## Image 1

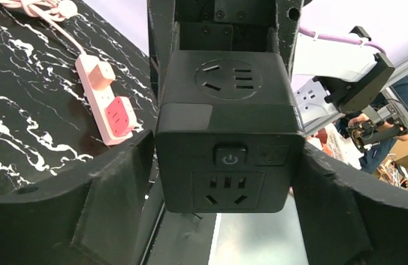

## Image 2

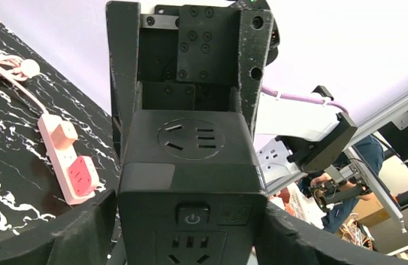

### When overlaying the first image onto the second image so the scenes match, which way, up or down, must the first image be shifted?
down

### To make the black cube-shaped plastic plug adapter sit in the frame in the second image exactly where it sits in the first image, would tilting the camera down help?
yes

